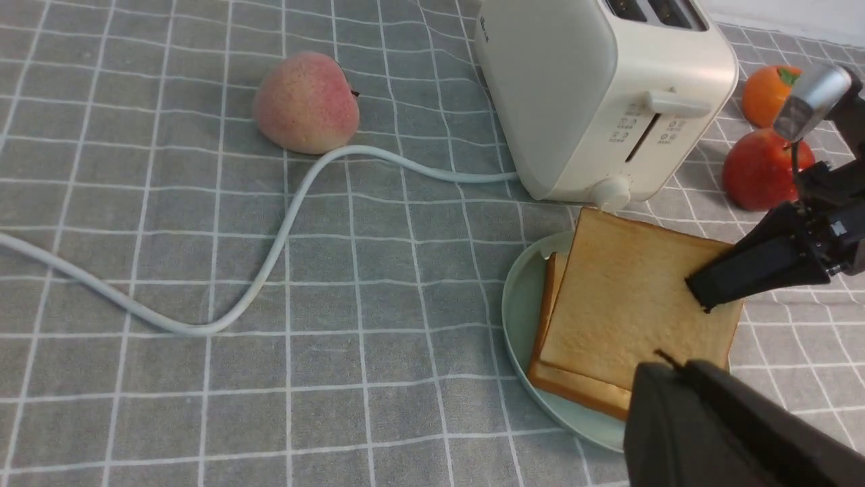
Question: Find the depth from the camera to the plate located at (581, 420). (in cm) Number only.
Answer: 40.8

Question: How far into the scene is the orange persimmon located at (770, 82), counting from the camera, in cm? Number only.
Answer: 65.4

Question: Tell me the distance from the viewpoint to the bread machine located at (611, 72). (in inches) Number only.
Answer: 15.8

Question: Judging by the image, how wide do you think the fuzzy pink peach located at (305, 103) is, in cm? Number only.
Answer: 7.4

